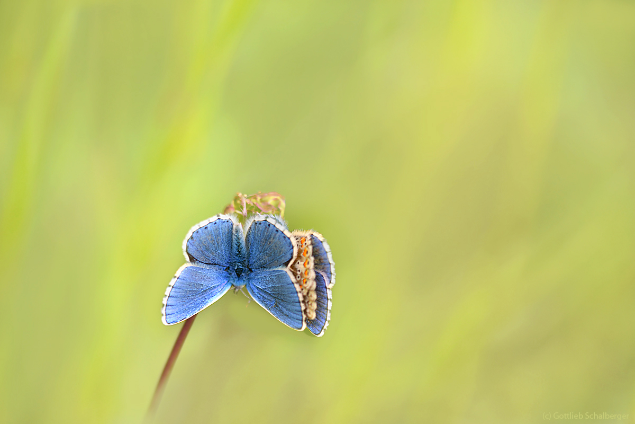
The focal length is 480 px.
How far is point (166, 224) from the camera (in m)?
0.116
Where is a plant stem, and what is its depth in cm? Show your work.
Pixel: (169, 365)
Opposite edges: (148, 416), (194, 314)
Size in the image = sqrt((194 - 148)^2 + (416 - 314)^2) = 112 px
Actual size: about 2.6 cm
Distance = focal length * actual size / size in the image = 480 * 2.6 / 112 = 11.1 cm
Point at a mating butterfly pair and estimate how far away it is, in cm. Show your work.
Pixel: (256, 270)
Opposite edges: (180, 267), (334, 276)
Size in the image = sqrt((334 - 180)^2 + (276 - 267)^2) = 154 px
Actual size: about 3.3 cm
Distance = focal length * actual size / size in the image = 480 * 3.3 / 154 = 10.3 cm
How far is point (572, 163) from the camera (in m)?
0.131
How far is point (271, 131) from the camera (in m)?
0.127
